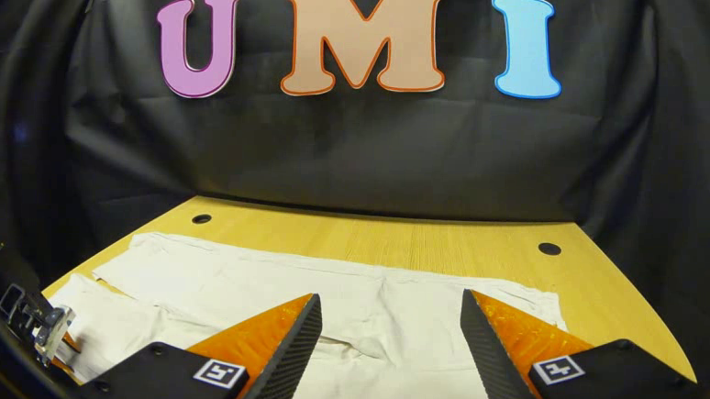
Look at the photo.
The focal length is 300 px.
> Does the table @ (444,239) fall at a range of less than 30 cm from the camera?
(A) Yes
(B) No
B
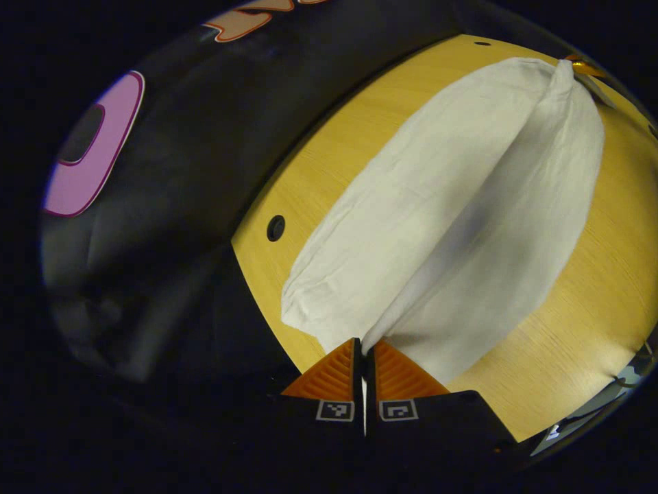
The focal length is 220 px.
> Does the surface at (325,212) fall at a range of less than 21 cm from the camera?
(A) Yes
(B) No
B
